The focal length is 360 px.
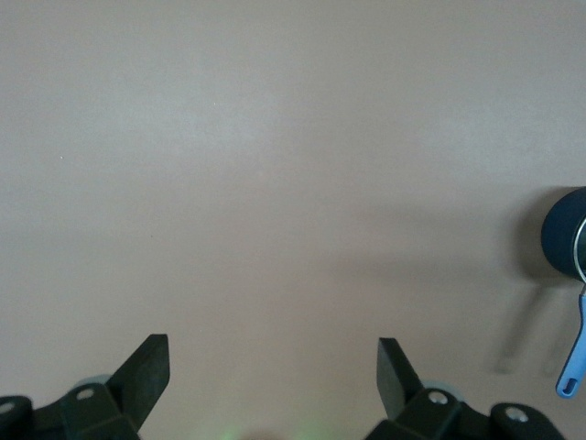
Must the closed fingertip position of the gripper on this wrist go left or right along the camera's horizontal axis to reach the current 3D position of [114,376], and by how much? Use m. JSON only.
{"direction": "left", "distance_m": 0.050}

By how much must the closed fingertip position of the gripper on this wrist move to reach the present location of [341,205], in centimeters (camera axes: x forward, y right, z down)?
(44.6, 8.8, -9.3)

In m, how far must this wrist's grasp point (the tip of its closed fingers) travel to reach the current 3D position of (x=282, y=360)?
0.532

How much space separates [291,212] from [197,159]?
0.604 feet

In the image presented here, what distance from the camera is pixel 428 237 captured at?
61.5 cm

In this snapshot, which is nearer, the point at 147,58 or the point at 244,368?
the point at 147,58

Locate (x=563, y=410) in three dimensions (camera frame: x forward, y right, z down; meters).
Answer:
(0.657, 0.499, 0.347)

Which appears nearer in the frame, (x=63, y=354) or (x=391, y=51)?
(x=391, y=51)

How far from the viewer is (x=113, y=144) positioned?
1.989ft

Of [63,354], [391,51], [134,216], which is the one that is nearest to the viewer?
[391,51]

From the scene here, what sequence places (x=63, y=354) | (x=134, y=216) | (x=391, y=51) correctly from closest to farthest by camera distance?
(x=391, y=51) → (x=134, y=216) → (x=63, y=354)

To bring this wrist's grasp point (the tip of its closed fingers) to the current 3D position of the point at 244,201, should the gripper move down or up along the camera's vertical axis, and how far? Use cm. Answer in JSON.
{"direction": "up", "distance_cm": 10.2}

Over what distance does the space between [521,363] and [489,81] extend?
0.503 meters

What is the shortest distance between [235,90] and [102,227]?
0.339 metres

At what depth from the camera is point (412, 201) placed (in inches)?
23.83

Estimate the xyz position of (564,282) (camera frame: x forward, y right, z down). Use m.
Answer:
(0.619, 0.473, 0.104)

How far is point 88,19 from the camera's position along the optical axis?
574 mm

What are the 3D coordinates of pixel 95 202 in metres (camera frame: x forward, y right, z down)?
(0.624, -0.354, -0.039)

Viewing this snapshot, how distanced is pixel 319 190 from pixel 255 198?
111 mm

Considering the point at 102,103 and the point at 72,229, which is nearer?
the point at 102,103

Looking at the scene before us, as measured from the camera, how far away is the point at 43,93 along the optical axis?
59.6 centimetres

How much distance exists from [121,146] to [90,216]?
0.140 m

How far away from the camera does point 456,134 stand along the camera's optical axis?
1.919 feet

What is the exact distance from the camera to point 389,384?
5.21 inches

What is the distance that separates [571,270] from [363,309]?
33.0 cm

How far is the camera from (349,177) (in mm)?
602

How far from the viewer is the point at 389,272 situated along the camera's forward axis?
0.627 meters
